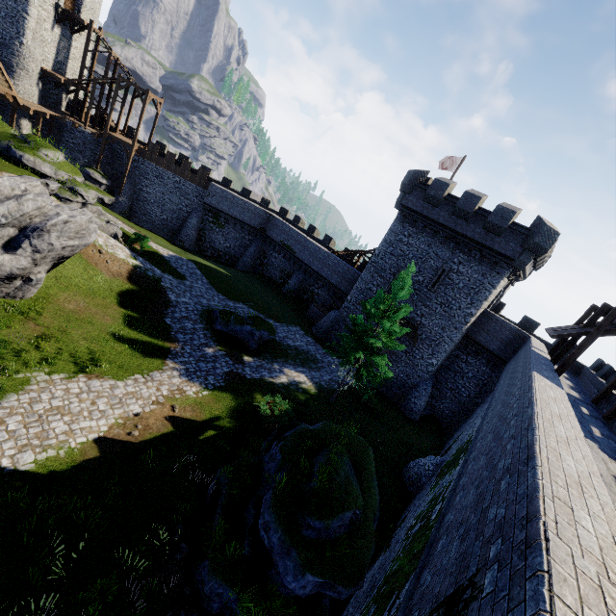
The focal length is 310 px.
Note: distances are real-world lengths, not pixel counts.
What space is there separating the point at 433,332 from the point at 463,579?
23212 millimetres

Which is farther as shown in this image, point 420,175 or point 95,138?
point 95,138

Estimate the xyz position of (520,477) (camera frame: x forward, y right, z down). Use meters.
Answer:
(4.00, 2.76, 2.21)

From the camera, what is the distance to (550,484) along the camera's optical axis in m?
3.51

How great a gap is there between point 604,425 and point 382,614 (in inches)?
497

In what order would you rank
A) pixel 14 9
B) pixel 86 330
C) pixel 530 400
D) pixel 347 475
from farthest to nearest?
1. pixel 14 9
2. pixel 86 330
3. pixel 347 475
4. pixel 530 400

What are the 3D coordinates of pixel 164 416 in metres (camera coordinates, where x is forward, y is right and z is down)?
(14.27, -6.66, 5.02)

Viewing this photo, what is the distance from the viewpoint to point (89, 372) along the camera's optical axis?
558 inches

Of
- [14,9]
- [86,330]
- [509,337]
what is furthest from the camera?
[14,9]

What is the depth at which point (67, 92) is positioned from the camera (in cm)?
3625

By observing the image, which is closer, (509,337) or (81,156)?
(509,337)

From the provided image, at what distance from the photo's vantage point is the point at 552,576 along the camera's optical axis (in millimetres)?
2262

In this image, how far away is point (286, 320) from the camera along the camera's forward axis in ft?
96.7

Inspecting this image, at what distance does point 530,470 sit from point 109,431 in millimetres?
14052

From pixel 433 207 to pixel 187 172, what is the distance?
29.1 metres

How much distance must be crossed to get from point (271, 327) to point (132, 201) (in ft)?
92.5

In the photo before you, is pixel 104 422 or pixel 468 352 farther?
pixel 468 352

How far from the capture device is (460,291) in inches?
934

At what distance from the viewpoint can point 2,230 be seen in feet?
39.7

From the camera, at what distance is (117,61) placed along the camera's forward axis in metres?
33.7

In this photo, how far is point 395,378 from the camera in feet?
87.6

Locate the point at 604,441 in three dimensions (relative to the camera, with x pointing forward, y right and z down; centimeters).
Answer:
(1070, 1032, 463)

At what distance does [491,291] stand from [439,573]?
73.8 feet
